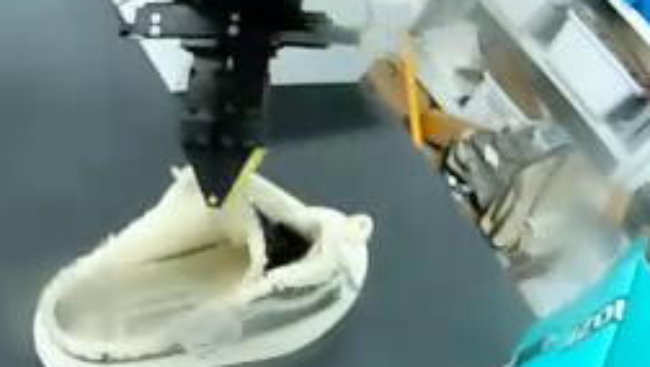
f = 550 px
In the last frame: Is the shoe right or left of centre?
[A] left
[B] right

A

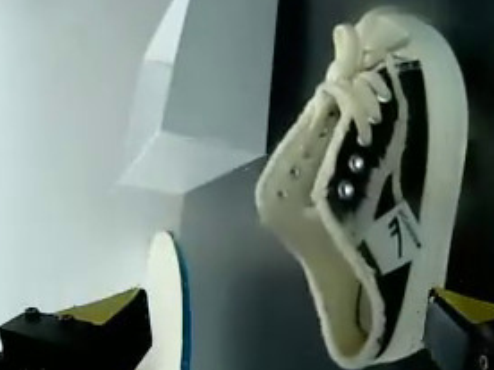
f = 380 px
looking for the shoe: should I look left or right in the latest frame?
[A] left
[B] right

B

